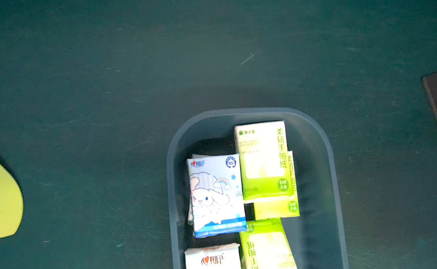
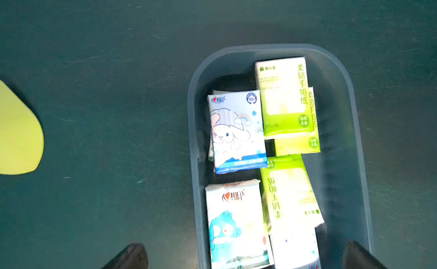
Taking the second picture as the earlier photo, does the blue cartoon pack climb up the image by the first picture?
no
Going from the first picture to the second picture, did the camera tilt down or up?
down
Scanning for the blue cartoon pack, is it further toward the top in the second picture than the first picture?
yes
